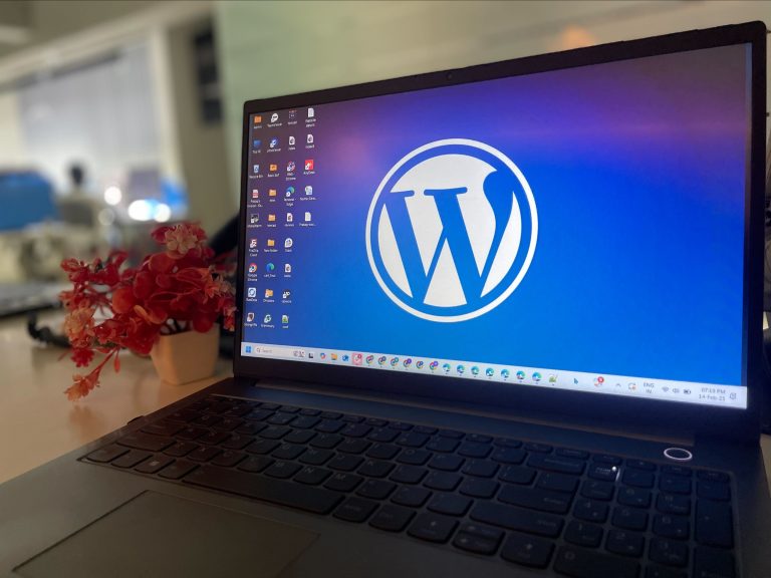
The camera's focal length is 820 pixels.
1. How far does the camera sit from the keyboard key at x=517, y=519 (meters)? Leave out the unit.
0.399
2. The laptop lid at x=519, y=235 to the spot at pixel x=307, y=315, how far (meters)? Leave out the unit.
0.159
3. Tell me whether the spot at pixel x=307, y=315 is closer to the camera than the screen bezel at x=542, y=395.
No
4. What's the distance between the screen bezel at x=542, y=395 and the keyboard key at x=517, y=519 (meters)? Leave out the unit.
0.106
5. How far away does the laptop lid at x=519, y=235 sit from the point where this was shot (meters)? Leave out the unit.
0.499
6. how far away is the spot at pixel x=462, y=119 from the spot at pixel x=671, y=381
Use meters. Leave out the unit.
0.203
